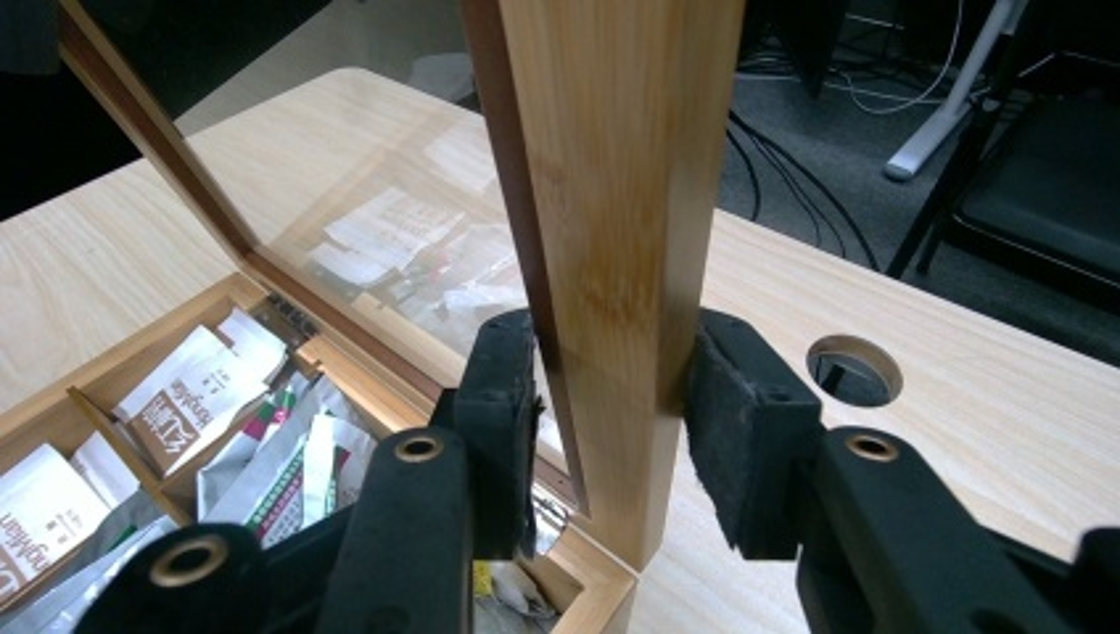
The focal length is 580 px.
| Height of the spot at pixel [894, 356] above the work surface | 0.000 m. |
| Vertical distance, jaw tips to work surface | 0.170 m. |
